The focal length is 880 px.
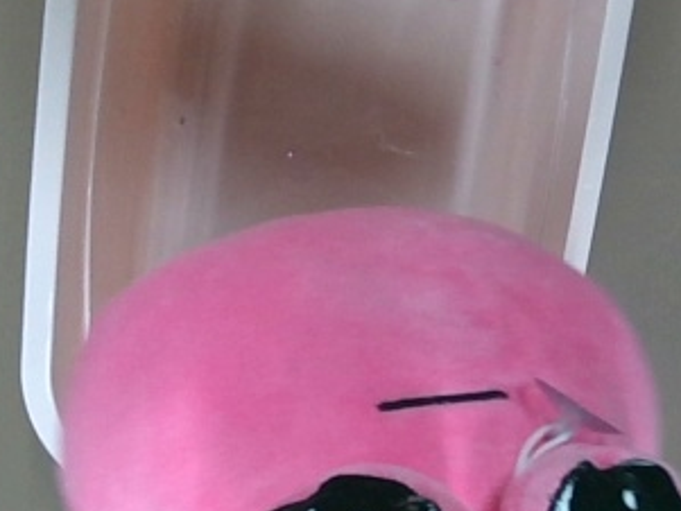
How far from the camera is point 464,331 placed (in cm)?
22.9

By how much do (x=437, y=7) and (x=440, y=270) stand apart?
0.299 metres

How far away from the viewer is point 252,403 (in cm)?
22.5

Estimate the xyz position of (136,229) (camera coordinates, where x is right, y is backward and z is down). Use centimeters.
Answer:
(-10.8, -49.0, -1.3)

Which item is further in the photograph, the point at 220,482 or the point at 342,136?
the point at 342,136

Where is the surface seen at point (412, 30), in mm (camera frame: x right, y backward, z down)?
(42, -506, -126)

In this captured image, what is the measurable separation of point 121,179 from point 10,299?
0.383 feet

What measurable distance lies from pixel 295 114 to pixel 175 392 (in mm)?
298

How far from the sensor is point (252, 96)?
506 millimetres

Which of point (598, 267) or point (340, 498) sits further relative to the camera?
point (598, 267)

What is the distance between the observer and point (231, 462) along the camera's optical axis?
218 mm

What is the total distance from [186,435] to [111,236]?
0.811 ft

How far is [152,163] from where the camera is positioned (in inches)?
19.50

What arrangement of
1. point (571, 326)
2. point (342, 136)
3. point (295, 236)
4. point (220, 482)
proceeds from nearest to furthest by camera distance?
point (220, 482) → point (571, 326) → point (295, 236) → point (342, 136)

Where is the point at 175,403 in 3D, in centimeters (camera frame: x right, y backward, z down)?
(-4.3, -23.2, 3.9)

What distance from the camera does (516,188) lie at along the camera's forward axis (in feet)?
1.644

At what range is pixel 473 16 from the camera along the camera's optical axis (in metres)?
0.505

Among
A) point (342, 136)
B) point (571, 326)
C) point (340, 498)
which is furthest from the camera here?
point (342, 136)

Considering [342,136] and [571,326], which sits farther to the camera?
[342,136]

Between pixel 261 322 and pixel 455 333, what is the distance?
52mm

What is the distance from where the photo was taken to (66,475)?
0.246 metres

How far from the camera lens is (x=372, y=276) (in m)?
0.242

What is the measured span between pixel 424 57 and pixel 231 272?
292 millimetres
